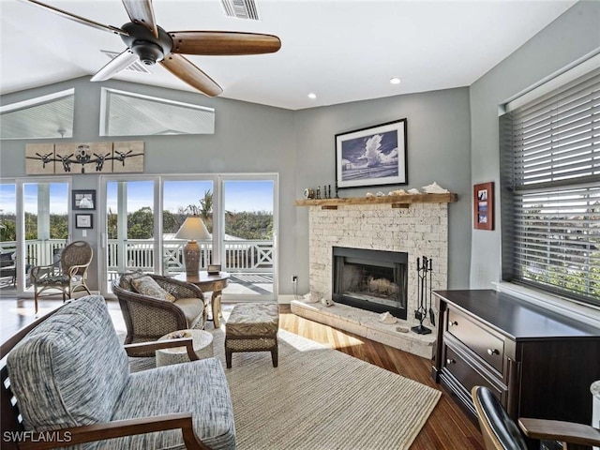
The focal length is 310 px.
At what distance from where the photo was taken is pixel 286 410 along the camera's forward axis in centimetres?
220

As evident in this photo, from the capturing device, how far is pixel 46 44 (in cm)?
390

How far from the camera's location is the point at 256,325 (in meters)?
2.73

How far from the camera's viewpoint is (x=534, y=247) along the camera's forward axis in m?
2.51

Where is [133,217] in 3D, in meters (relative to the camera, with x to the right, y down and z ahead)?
(-2.72, -0.13, 5.03)

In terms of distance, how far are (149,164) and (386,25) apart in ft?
13.1

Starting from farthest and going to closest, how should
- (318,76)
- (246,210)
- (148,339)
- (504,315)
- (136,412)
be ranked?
(246,210)
(318,76)
(148,339)
(504,315)
(136,412)

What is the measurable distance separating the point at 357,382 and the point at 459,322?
954mm

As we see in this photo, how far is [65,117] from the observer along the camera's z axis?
5.06 meters

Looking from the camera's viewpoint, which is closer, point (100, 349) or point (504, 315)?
point (100, 349)

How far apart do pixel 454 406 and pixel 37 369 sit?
8.24ft

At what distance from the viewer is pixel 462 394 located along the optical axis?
2.20 meters

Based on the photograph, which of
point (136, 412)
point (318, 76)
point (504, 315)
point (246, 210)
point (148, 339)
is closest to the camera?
point (136, 412)

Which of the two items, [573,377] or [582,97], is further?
[582,97]

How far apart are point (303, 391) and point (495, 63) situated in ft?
10.9

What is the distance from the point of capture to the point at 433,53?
2781mm

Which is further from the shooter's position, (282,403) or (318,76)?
(318,76)

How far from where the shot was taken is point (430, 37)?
8.41 ft

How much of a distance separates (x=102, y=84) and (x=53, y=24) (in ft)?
5.25

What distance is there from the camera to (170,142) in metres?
4.89

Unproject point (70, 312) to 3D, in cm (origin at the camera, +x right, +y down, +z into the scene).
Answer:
(-114, 44, 153)

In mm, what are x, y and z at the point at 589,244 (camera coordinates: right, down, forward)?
(1864, 124, 1980)

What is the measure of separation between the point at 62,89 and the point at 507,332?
21.7ft
